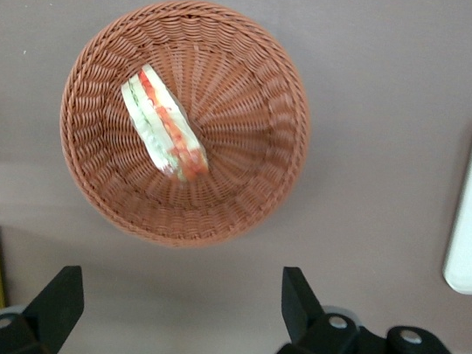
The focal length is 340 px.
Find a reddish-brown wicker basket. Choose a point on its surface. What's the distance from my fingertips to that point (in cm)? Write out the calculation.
Where the fingertips would meet: at (185, 271), depth ≈ 16.3 cm
Reddish-brown wicker basket: at (234, 79), depth ≈ 42.6 cm
Ahead = object depth − fingertip depth = 42.6 − 16.3 = 26.3 cm
Right of the fingertips ≈ 4.3 cm
Down from the fingertips ≈ -15.6 cm
Total distance = √(ahead² + right² + down²) = √(26.3² + 4.3² + (-15.6)²) = 30.9 cm
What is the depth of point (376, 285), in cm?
51.0
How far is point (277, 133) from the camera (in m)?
0.43
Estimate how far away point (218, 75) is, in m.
0.42
